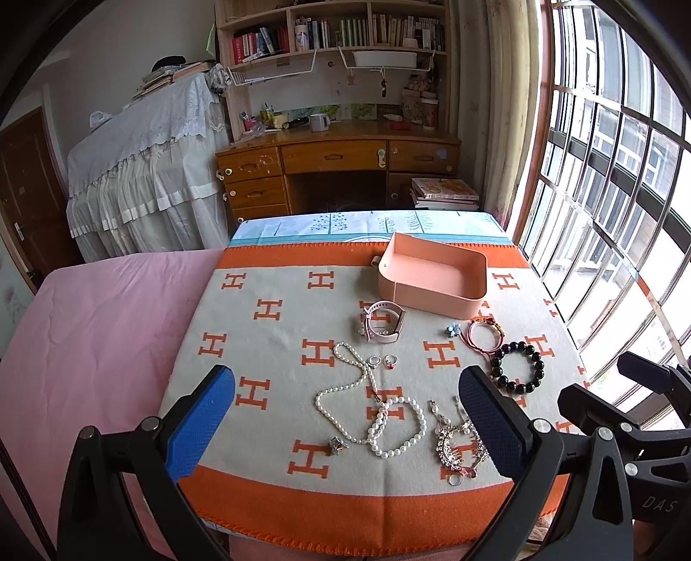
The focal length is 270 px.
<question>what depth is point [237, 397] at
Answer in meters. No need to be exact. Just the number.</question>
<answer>0.32</answer>
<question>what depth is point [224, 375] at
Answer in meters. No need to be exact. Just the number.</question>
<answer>0.10</answer>
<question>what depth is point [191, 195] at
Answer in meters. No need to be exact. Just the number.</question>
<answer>1.14</answer>
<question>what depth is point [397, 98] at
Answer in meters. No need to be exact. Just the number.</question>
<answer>1.27</answer>
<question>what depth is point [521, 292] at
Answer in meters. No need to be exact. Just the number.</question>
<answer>0.41</answer>
